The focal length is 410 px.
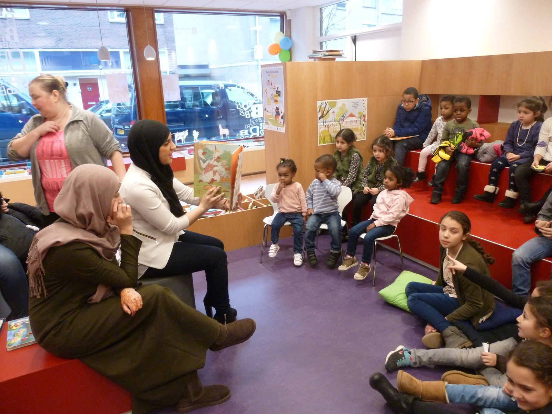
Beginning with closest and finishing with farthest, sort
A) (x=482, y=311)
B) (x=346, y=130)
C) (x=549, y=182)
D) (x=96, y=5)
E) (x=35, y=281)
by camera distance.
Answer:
(x=35, y=281) < (x=482, y=311) < (x=549, y=182) < (x=346, y=130) < (x=96, y=5)

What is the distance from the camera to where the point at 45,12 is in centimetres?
606

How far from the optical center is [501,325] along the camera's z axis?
2.50 meters

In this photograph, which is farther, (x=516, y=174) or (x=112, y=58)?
(x=112, y=58)

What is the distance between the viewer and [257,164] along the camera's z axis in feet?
24.3

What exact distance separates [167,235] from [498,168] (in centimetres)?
311

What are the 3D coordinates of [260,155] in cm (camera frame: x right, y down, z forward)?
(-28, -93, 738)

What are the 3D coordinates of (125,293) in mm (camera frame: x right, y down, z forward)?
(-726, 419, 1964)

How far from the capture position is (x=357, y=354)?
8.54ft

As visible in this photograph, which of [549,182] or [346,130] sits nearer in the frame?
[549,182]

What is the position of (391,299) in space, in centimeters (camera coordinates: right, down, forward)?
(88, 71, 312)

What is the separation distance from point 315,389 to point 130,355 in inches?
40.9

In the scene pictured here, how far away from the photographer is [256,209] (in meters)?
4.33

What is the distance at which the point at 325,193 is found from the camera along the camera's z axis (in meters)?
3.98

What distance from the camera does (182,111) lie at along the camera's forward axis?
7.41 m

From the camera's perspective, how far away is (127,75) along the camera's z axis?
6.73 m

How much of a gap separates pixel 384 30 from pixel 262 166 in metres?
3.04

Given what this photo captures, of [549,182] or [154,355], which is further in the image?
[549,182]

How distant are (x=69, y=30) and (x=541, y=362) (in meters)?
7.18

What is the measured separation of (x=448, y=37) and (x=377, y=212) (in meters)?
3.08

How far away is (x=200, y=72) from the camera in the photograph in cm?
748

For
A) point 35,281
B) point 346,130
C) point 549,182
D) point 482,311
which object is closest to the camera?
point 35,281

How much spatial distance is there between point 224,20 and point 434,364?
275 inches
